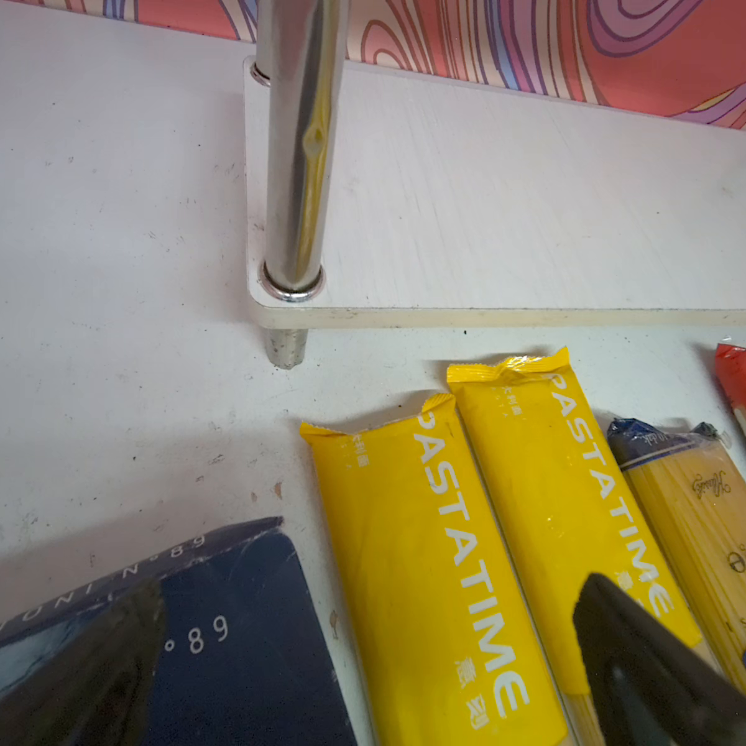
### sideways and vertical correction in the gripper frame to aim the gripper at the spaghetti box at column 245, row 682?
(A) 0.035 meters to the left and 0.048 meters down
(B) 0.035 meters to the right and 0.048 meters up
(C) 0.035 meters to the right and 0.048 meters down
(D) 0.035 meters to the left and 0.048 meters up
(A) 0.035 meters to the left and 0.048 meters down

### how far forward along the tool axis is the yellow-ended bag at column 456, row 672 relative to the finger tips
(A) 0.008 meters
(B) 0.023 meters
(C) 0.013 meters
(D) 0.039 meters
(D) 0.039 meters

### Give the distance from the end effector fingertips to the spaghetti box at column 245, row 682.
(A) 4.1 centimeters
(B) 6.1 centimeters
(B) 6.1 centimeters

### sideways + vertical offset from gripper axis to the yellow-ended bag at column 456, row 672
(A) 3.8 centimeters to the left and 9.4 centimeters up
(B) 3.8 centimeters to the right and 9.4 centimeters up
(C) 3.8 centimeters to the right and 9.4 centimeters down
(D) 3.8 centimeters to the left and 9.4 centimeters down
(C) 3.8 centimeters to the right and 9.4 centimeters down

